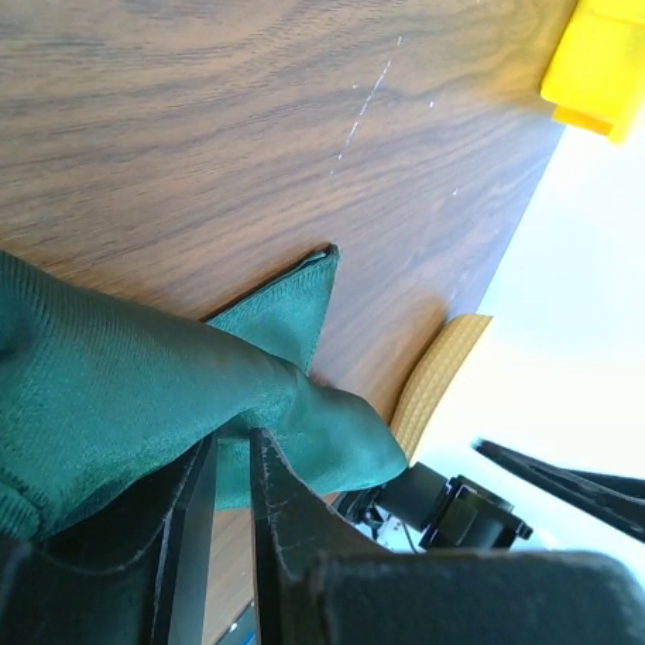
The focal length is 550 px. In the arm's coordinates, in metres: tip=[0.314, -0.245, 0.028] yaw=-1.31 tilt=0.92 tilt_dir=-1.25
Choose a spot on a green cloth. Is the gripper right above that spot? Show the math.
Green cloth: pixel (0, 398)
Where the gripper would land: (231, 434)
Error right in the picture ≈ -0.050 m
Error up in the picture ≈ 0.067 m
Picture right, in the arm's axes = (cos(yaw), sin(yaw)) = (cos(-1.31), sin(-1.31)) = (0.258, -0.966)
Picture up, in the arm's axes = (-sin(yaw), cos(yaw)) = (0.966, 0.258)
Move = error right * picture right + error up * picture up = -0.050 * (0.258, -0.966) + 0.067 * (0.966, 0.258) = (0.052, 0.066) m
Target = tip + move = (0.314, -0.245) + (0.052, 0.066) = (0.366, -0.179) m
Length of the move = sqrt(0.052^2 + 0.066^2) = 0.084 m
Lined up (within 0.02 m)? 0.084 >= 0.02, so no
